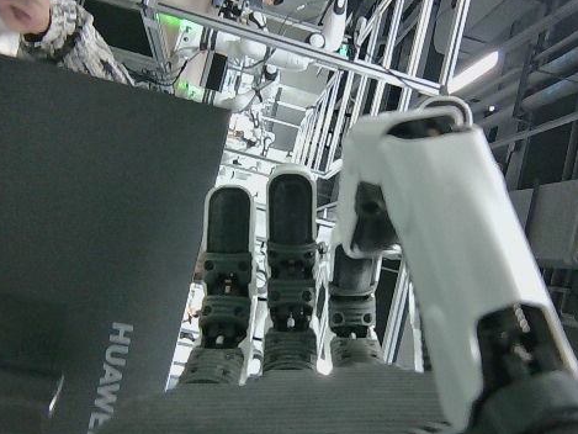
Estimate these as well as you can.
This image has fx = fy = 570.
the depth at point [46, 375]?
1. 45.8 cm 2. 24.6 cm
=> 1. 45.8 cm
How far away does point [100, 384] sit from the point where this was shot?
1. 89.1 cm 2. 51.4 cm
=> 2. 51.4 cm
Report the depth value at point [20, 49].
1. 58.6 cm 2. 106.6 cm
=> 2. 106.6 cm
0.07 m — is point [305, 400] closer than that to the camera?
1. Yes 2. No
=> 2. No
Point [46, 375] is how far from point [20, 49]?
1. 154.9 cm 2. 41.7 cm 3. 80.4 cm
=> 3. 80.4 cm
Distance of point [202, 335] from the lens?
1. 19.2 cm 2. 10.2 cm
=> 1. 19.2 cm
